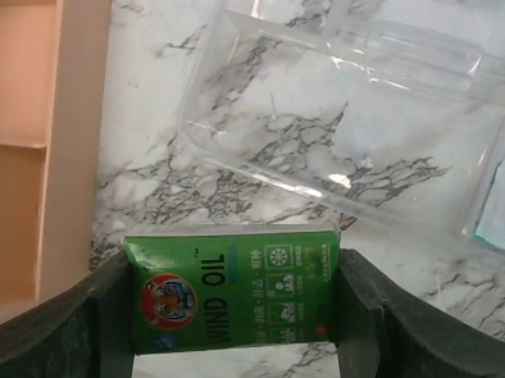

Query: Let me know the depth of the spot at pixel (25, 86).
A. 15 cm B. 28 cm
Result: B
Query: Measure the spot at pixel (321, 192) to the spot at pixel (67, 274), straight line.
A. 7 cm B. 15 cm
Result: B
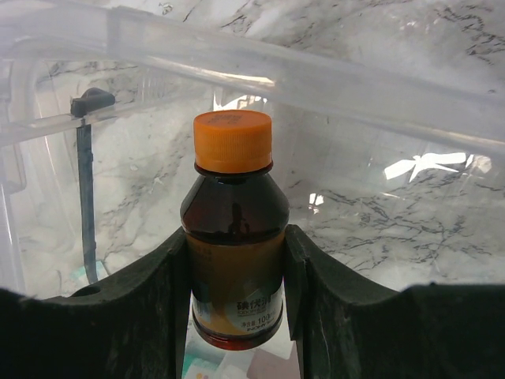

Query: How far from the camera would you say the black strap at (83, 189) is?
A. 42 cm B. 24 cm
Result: B
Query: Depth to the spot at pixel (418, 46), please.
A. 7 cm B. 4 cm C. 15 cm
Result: C
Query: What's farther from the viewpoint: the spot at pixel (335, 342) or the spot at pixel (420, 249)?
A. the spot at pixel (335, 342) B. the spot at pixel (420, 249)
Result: B
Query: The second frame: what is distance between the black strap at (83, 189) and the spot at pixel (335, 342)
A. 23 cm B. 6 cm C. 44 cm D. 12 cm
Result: A
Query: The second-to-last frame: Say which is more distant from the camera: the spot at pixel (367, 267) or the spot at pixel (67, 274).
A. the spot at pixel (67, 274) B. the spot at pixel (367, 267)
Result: A
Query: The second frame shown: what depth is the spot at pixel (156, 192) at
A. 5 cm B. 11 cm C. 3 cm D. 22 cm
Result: D
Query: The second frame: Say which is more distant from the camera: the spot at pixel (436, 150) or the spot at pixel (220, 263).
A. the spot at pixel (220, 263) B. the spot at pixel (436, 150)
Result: B
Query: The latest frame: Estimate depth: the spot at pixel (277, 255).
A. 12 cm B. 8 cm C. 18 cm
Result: A
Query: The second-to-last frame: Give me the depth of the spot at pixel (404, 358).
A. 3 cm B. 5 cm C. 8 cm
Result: C
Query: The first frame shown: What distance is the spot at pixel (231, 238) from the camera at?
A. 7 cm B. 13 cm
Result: B
